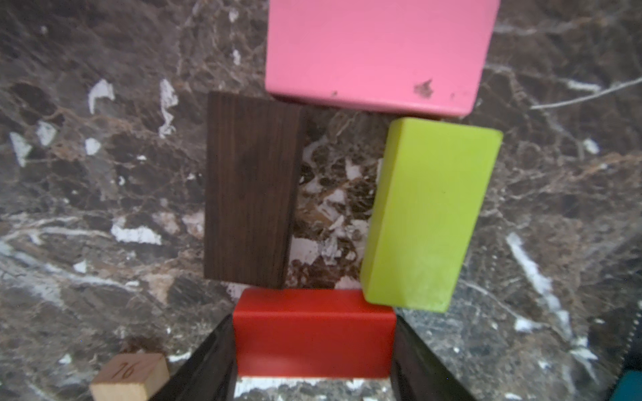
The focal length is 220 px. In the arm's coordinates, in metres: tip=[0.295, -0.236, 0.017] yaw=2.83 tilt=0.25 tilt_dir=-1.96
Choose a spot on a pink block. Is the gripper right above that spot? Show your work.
Pink block: at (395, 56)
Spot straight below the gripper: (314, 326)
Offset right in the image ≈ 0.022 m
Offset up in the image ≈ 0.093 m
Image right, in the arm's axes = (cos(yaw), sin(yaw)) = (cos(2.83), sin(2.83)) = (-0.952, 0.307)
Image up, in the arm's axes = (-sin(yaw), cos(yaw)) = (-0.307, -0.952)
Move = offset right · image right + offset up · image up = 0.022 · (-0.952, 0.307) + 0.093 · (-0.307, -0.952) = (-0.049, -0.082) m
Goal = tip + move = (0.295, -0.236) + (-0.049, -0.082) = (0.246, -0.318) m
Length of the move = √((-0.049)² + (-0.082)²) = 0.096 m
Lined up (within 0.02 m)? 0.096 ≥ 0.02, so no
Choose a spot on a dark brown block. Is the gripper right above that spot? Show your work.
Dark brown block: at (255, 128)
Spot straight below the gripper: (314, 326)
Offset right in the image ≈ -0.018 m
Offset up in the image ≈ 0.075 m
Image right, in the arm's axes = (cos(yaw), sin(yaw)) = (cos(2.83), sin(2.83)) = (-0.952, 0.307)
Image up, in the arm's axes = (-sin(yaw), cos(yaw)) = (-0.307, -0.952)
Move = offset right · image right + offset up · image up = -0.018 · (-0.952, 0.307) + 0.075 · (-0.307, -0.952) = (-0.006, -0.077) m
Goal = tip + move = (0.295, -0.236) + (-0.006, -0.077) = (0.289, -0.313) m
Length of the move = √((-0.006)² + (-0.077)²) = 0.077 m
Lined up (within 0.02 m)? 0.077 ≥ 0.02, so no
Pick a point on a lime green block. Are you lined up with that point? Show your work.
Lime green block: at (440, 157)
Spot straight below the gripper: (314, 326)
Offset right in the image ≈ 0.038 m
Offset up in the image ≈ 0.067 m
Image right, in the arm's axes = (cos(yaw), sin(yaw)) = (cos(2.83), sin(2.83)) = (-0.952, 0.307)
Image up, in the arm's axes = (-sin(yaw), cos(yaw)) = (-0.307, -0.952)
Move = offset right · image right + offset up · image up = 0.038 · (-0.952, 0.307) + 0.067 · (-0.307, -0.952) = (-0.057, -0.052) m
Goal = tip + move = (0.295, -0.236) + (-0.057, -0.052) = (0.238, -0.288) m
Length of the move = √((-0.057)² + (-0.052)²) = 0.077 m
Lined up (within 0.02 m)? 0.077 ≥ 0.02, so no
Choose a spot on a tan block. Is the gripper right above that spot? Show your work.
Tan block: at (132, 376)
Spot straight below the gripper: (314, 326)
Offset right in the image ≈ -0.079 m
Offset up in the image ≈ -0.021 m
Image right, in the arm's axes = (cos(yaw), sin(yaw)) = (cos(2.83), sin(2.83)) = (-0.952, 0.307)
Image up, in the arm's axes = (-sin(yaw), cos(yaw)) = (-0.307, -0.952)
Move = offset right · image right + offset up · image up = -0.079 · (-0.952, 0.307) + (-0.021) · (-0.307, -0.952) = (0.082, -0.004) m
Goal = tip + move = (0.295, -0.236) + (0.082, -0.004) = (0.377, -0.240) m
Length of the move = √(0.082² + (-0.004)²) = 0.082 m
Lined up (within 0.02 m)? 0.082 ≥ 0.02, so no
